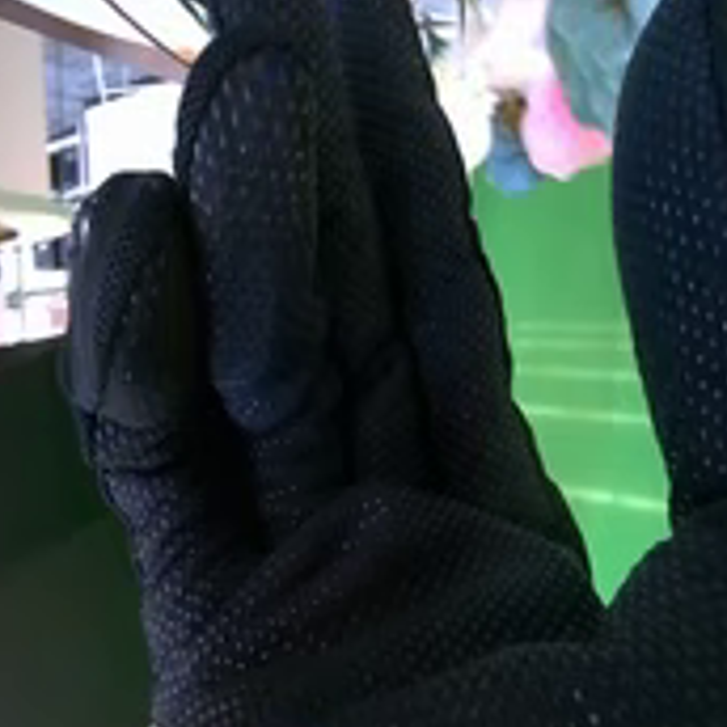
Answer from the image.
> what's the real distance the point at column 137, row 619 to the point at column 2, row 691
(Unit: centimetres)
Approx. 17.9 centimetres
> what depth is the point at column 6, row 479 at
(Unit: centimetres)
Approx. 57.8 centimetres
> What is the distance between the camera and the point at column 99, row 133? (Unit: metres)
Approx. 3.174 metres
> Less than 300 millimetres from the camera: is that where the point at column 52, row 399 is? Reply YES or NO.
NO
